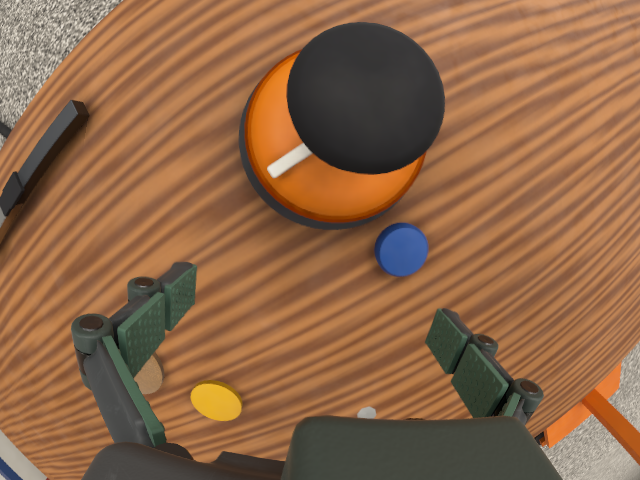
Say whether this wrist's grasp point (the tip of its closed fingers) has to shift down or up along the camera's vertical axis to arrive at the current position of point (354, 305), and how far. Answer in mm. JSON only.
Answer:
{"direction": "down", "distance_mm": 33}

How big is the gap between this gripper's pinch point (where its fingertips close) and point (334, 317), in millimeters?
172

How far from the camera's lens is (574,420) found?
1371mm

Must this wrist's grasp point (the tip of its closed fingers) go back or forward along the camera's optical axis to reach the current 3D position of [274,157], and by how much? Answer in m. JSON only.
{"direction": "forward", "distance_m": 0.031}

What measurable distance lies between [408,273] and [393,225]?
2.05 inches

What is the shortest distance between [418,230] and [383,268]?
0.171ft

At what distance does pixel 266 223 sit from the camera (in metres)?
0.30

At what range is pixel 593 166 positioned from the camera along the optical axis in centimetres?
29.8

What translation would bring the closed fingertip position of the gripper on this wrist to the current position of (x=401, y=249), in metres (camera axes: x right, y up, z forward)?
(0.082, 0.029, 0.131)

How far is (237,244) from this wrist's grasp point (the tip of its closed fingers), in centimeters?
16.7

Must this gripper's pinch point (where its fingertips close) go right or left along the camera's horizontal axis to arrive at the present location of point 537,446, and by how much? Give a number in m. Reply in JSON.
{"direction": "right", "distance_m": 0.028}

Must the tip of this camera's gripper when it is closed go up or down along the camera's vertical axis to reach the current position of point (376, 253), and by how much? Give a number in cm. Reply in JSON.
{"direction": "up", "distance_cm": 2.5}

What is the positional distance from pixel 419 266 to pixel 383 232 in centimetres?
5.2

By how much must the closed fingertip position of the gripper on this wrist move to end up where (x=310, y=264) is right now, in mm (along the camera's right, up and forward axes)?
(-8, 13, 149)

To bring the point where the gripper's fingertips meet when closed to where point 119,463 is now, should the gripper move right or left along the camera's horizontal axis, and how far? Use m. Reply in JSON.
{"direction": "left", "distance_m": 0.029}

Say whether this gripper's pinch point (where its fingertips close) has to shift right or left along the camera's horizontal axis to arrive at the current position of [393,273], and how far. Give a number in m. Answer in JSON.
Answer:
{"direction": "right", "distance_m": 0.076}

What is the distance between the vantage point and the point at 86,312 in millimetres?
325

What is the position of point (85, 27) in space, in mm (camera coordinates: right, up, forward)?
(-1097, 994, 905)

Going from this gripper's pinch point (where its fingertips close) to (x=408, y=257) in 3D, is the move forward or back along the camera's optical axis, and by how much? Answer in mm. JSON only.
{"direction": "forward", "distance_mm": 134}

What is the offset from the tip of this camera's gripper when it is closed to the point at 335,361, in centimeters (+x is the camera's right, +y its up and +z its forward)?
(2.0, -10.6, 17.9)
